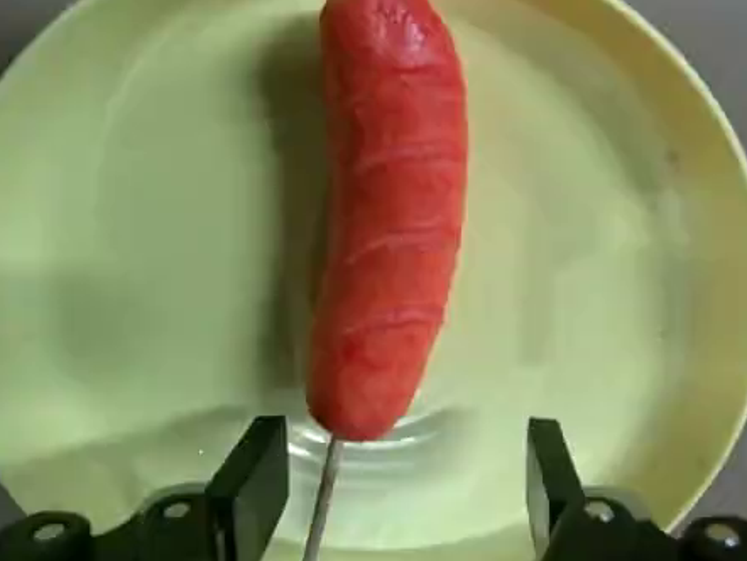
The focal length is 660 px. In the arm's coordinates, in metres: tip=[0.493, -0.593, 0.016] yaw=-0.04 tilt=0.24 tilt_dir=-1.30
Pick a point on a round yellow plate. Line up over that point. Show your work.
Round yellow plate: at (130, 222)
Where the gripper would land: (408, 406)
Offset right in the picture ≈ -0.062 m
Offset up in the picture ≈ 0.054 m
Picture right, in the arm's axes = (cos(yaw), sin(yaw)) = (cos(-0.04), sin(-0.04)) = (0.999, -0.040)
Picture up, in the arm's axes = (-sin(yaw), cos(yaw)) = (0.040, 0.999)
Move = offset right × picture right + offset up × picture up = -0.062 × (0.999, -0.040) + 0.054 × (0.040, 0.999) = (-0.060, 0.056) m
Goal = tip + move = (0.493, -0.593) + (-0.060, 0.056) = (0.433, -0.537) m
Distance to move = √((-0.060)² + 0.056²) = 0.082 m
Lined up before the move (within 0.02 m)? 0.082 ≥ 0.02, so no
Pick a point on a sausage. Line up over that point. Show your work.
Sausage: at (394, 75)
Where the gripper would land: (408, 406)
Offset right in the picture ≈ 0.000 m
Offset up in the picture ≈ 0.087 m
Picture right, in the arm's axes = (cos(yaw), sin(yaw)) = (cos(-0.04), sin(-0.04)) = (0.999, -0.040)
Picture up, in the arm's axes = (-sin(yaw), cos(yaw)) = (0.040, 0.999)
Move = offset right × picture right + offset up × picture up = 0.000 × (0.999, -0.040) + 0.087 × (0.040, 0.999) = (0.003, 0.087) m
Goal = tip + move = (0.493, -0.593) + (0.003, 0.087) = (0.496, -0.506) m
Distance to move = √(0.003² + 0.087²) = 0.087 m
Lined up before the move (within 0.02 m)? 0.087 ≥ 0.02, so no
